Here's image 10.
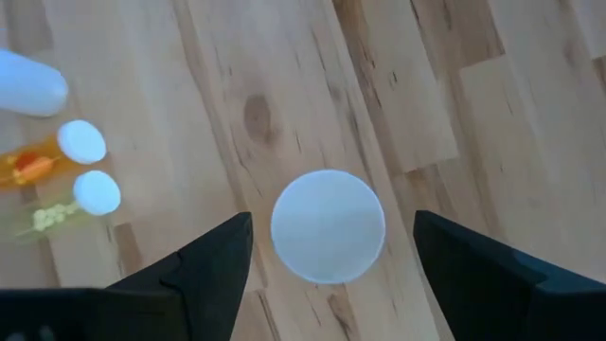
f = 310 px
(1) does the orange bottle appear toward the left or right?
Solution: left
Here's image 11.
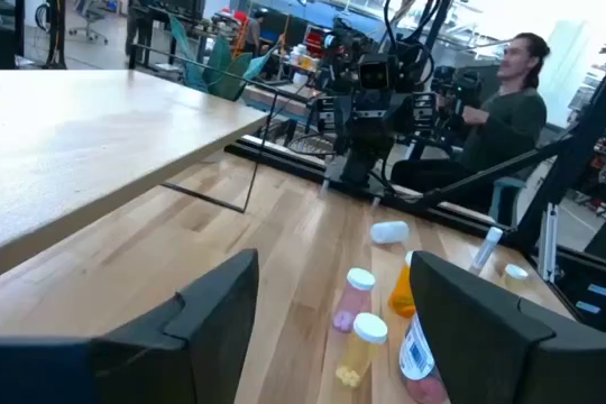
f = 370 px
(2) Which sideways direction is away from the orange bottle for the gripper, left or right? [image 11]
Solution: left
